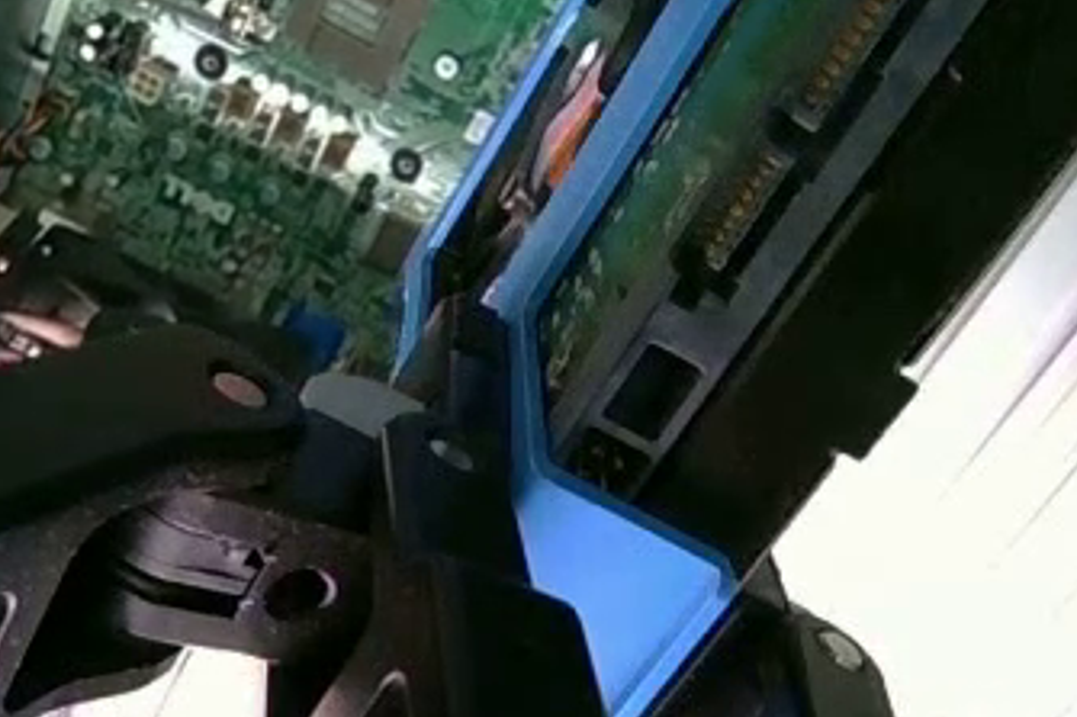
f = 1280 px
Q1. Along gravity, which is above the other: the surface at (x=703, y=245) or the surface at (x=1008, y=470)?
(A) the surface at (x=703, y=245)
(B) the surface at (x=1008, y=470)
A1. (A)

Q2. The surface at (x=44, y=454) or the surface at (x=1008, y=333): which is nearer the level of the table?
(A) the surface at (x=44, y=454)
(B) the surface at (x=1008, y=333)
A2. (B)

